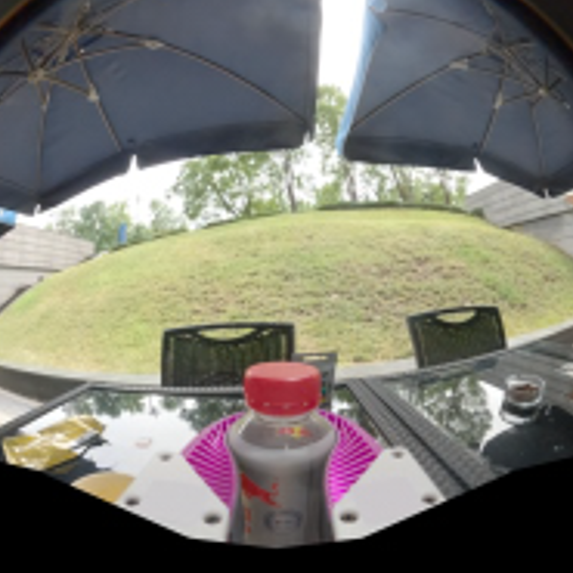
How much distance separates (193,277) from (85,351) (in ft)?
6.46

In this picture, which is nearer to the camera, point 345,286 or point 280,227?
point 345,286

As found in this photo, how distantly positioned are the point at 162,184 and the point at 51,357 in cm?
369.0

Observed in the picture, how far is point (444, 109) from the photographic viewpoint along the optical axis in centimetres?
129.8

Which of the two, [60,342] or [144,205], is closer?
[60,342]

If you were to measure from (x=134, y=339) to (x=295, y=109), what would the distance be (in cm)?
309.2

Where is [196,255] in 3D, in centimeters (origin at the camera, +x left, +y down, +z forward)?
(146.1, -52.0, 425.3)

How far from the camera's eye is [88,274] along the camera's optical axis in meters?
4.26

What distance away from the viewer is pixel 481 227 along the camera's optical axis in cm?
420.7

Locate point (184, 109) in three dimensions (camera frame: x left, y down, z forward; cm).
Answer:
(63.8, -115.2, 137.4)

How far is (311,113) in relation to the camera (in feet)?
4.55

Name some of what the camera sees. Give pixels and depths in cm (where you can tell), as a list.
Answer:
- green grass slope [286, 277]: 369.8 cm
- clear plastic bottle [283, 463]
- glass-topped patio table [394, 422]

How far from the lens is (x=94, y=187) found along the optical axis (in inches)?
65.90

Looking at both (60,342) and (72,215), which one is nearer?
(60,342)

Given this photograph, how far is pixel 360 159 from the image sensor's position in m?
1.64

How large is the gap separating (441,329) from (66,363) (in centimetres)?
407.5

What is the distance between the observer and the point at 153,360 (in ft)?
9.00

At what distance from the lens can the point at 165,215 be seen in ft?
15.32
